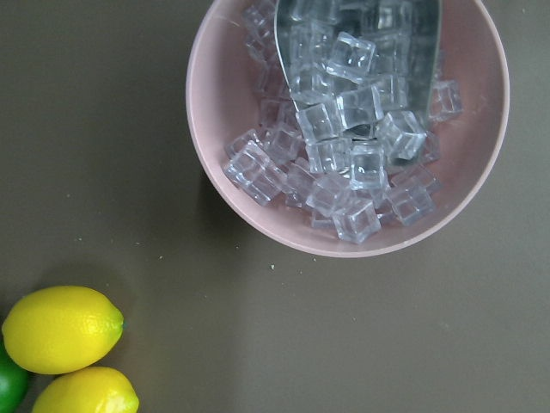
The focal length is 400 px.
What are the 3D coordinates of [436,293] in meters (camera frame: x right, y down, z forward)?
(0.139, 0.076, 0.343)

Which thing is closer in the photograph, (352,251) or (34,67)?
(352,251)

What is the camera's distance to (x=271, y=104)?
1.025 ft

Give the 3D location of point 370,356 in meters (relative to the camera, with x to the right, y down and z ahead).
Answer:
(0.082, 0.132, 0.346)

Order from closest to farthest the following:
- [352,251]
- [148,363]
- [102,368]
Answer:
[352,251], [102,368], [148,363]

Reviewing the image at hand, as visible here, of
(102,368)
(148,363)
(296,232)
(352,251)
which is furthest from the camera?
(148,363)

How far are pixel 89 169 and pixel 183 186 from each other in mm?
84

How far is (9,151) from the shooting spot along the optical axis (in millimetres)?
349

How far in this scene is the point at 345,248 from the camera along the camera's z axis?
25.9 cm

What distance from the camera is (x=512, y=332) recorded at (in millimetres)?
342

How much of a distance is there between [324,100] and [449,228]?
0.555 feet

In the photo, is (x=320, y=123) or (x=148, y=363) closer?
(x=320, y=123)

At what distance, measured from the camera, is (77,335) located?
0.299 metres

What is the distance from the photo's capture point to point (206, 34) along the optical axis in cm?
24.8

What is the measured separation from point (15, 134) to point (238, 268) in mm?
228

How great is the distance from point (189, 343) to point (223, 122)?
0.195m

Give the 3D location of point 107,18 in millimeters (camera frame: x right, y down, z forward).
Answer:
(-145, -161, 342)

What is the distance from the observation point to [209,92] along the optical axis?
270mm

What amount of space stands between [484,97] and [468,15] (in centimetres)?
5.3

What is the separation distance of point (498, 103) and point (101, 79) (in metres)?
0.310

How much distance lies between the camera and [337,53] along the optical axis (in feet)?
0.822

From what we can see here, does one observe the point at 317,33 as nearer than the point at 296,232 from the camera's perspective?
Yes

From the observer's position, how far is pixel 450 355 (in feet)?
1.130
